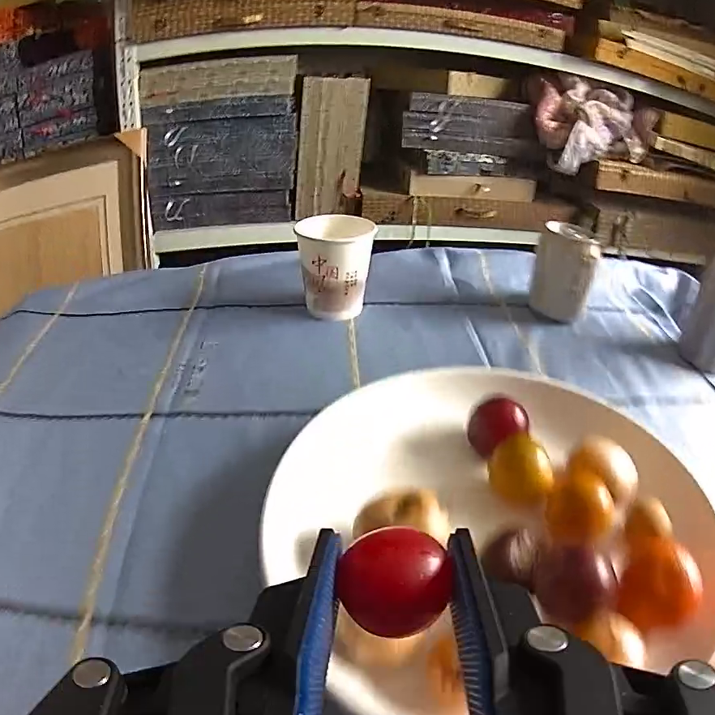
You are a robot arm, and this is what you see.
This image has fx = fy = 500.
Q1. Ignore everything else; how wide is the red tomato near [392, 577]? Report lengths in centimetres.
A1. 2.6 cm

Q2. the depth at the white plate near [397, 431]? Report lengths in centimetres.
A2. 31.4 cm

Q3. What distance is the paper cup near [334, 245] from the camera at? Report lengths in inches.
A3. 15.6 in

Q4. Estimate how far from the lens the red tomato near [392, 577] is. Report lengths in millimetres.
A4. 103 mm

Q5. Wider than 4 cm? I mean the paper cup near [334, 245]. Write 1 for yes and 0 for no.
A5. 1

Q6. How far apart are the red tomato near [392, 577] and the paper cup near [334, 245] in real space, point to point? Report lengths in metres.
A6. 0.347 m

